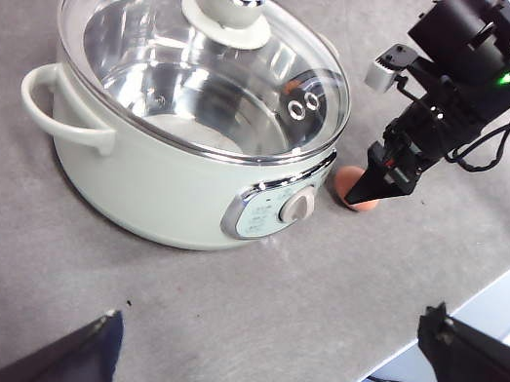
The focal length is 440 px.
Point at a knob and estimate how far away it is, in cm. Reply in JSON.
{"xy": [297, 209], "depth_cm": 36.0}
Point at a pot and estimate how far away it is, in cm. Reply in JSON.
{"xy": [195, 124], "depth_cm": 48.7}
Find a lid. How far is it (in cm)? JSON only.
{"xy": [228, 80], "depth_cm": 46.4}
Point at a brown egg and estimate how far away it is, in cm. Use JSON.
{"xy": [349, 174], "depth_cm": 50.8}
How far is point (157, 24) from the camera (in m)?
0.406
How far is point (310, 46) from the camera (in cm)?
43.5
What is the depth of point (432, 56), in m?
0.368
